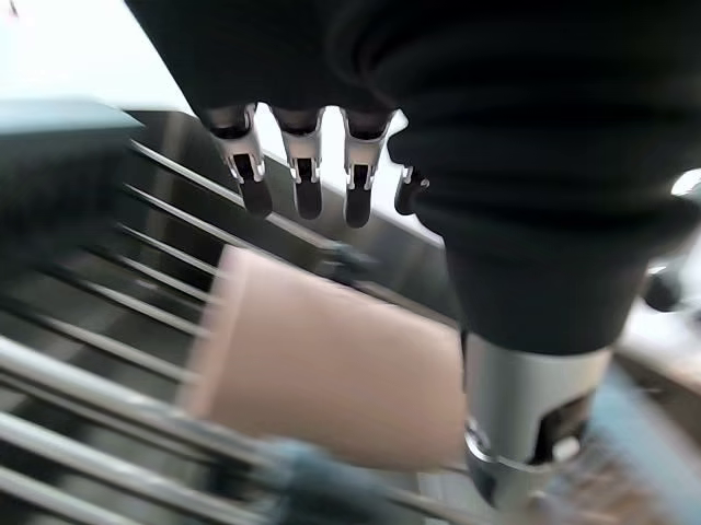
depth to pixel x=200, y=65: 0.079 meters
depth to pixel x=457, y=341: 0.164 meters
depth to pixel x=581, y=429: 0.074 meters
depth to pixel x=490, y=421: 0.073 meters
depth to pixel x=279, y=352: 0.132 meters
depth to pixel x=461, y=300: 0.066 meters
